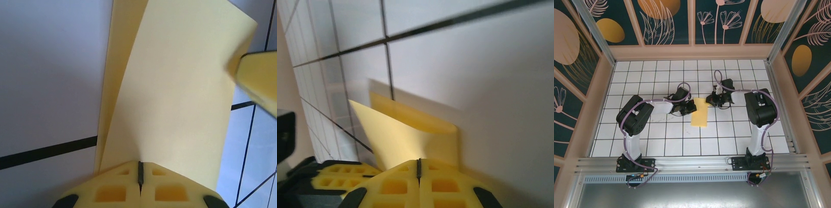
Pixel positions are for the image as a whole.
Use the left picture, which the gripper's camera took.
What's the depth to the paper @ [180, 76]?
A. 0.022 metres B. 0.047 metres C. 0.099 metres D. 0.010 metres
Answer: C
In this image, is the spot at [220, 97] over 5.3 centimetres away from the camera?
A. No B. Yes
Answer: B
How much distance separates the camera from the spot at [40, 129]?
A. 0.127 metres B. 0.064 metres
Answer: B
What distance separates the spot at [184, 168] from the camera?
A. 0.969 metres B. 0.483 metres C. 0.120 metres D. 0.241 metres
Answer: C
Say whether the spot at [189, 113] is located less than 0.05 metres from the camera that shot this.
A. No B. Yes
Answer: A
